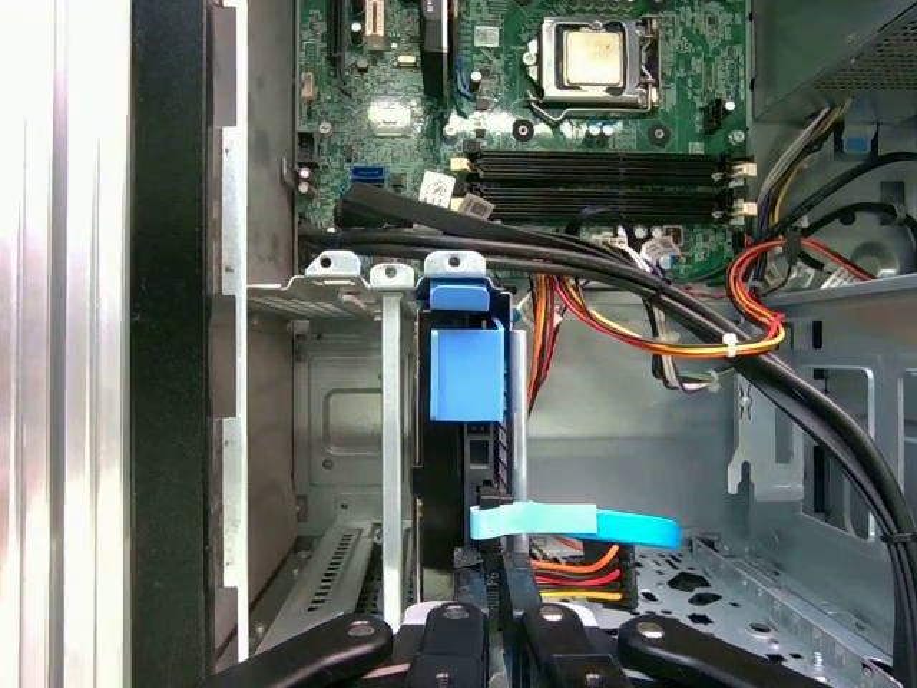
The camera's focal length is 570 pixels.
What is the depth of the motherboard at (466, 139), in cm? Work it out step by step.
Physical size ≈ 24.0 cm
Opposite edges: (298, 139), (745, 139)
Size in pixels = 745 - 298 = 447 px
Distance from the camera = focal length · physical size / size in pixels = 570 · 24.0 / 447 = 30.6 cm
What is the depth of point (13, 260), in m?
0.307
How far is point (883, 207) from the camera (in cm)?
31.7
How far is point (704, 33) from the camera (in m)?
0.309
